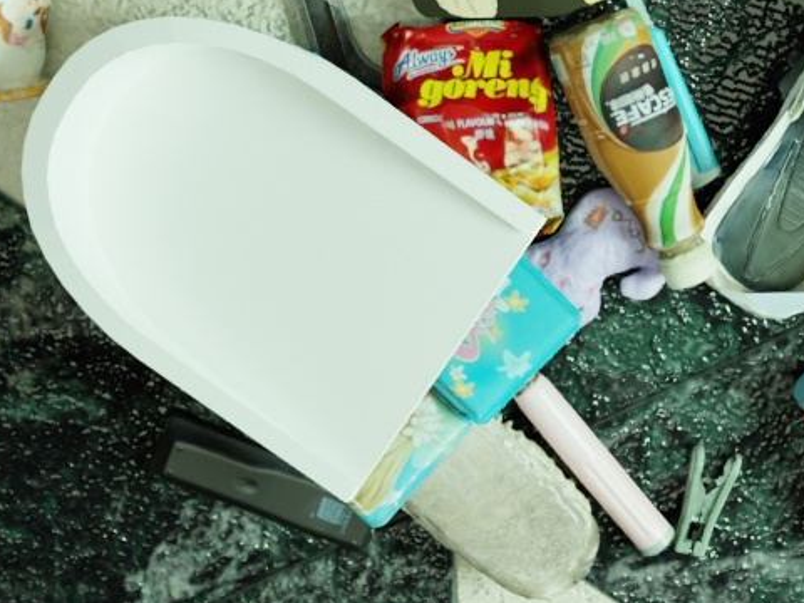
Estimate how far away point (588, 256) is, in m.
0.930
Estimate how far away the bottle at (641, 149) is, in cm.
90.9
